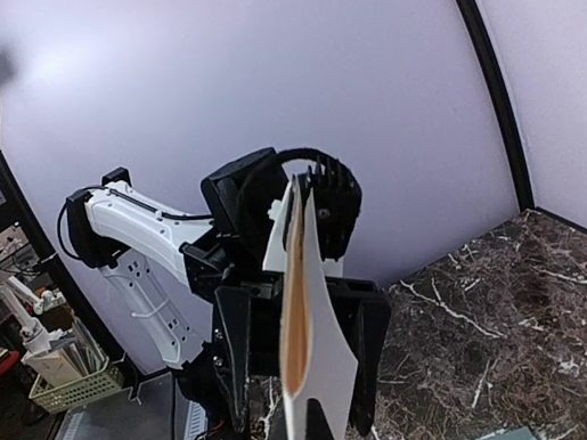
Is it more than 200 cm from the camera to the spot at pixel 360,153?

No

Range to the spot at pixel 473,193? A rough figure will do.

Around 81 cm

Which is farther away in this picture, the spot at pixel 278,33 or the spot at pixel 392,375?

The spot at pixel 278,33

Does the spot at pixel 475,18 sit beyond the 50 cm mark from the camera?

Yes

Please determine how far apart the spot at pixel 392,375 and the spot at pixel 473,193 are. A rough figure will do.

Around 46 cm

